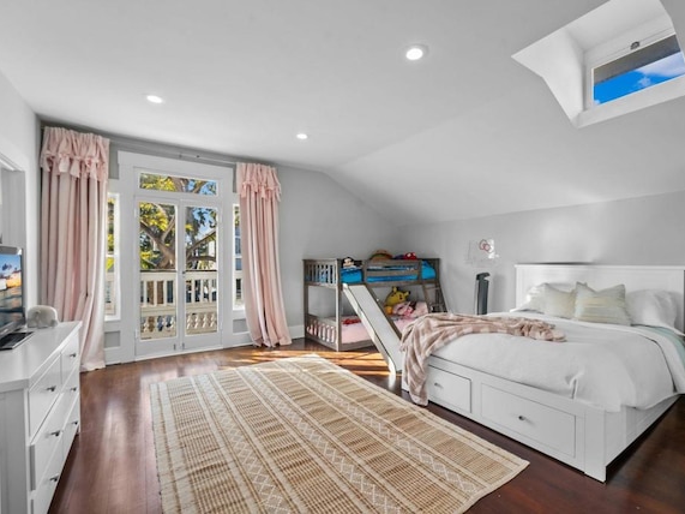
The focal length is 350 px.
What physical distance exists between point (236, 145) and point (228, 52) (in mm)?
1941

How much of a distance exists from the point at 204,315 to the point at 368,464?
10.5ft

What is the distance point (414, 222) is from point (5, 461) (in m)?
5.16

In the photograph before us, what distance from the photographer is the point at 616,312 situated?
9.25 feet

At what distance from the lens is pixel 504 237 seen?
14.3 ft

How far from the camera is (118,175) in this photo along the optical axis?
3957 mm

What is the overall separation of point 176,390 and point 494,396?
101 inches

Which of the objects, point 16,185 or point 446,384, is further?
point 16,185

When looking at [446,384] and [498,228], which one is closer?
[446,384]

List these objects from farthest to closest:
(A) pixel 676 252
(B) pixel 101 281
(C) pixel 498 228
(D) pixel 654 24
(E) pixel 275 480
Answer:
1. (C) pixel 498 228
2. (B) pixel 101 281
3. (A) pixel 676 252
4. (D) pixel 654 24
5. (E) pixel 275 480

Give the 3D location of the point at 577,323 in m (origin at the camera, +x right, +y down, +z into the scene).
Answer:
(1.98, 0.56, 2.84)

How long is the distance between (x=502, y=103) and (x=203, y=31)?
221cm

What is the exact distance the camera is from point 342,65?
236 cm

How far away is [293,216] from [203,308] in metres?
1.70

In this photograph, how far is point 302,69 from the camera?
7.92 feet

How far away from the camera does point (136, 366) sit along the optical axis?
3790 mm

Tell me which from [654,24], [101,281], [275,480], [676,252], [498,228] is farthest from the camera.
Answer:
[498,228]

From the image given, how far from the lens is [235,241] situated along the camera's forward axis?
468 cm

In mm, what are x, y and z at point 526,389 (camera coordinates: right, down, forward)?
(1103, 794, 2037)

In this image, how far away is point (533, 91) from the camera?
8.38 feet

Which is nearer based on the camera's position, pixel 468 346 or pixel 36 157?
pixel 468 346

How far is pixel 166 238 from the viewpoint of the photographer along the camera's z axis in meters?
4.26

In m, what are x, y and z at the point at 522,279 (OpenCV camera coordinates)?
(2.14, 0.26, 4.04)
